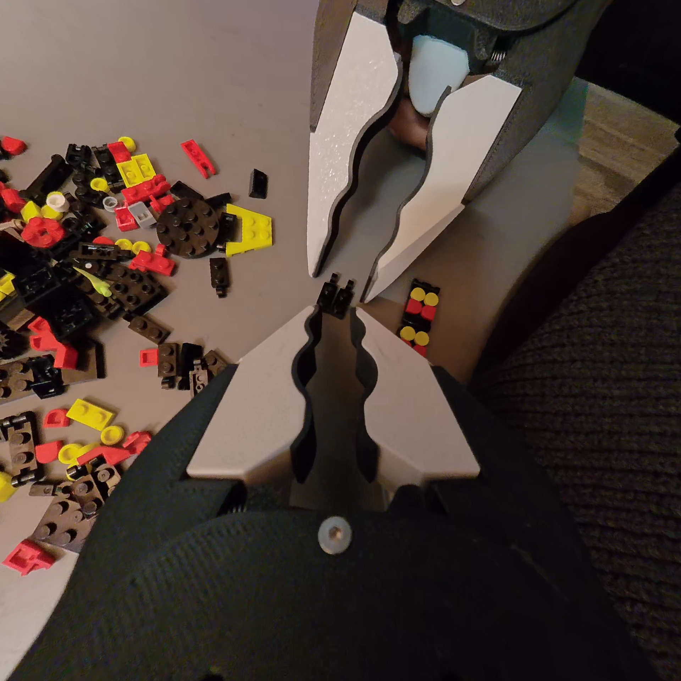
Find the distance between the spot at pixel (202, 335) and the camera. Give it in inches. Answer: I'd estimate 5.7 inches.
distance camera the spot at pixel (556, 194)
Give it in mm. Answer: About 211 millimetres from the camera.
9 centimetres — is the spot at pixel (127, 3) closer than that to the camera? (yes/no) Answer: No
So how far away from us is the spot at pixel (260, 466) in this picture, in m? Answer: I'd estimate 0.065 metres.
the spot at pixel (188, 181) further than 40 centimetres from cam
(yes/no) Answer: No
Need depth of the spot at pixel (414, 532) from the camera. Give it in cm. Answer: That's 5.1 centimetres.
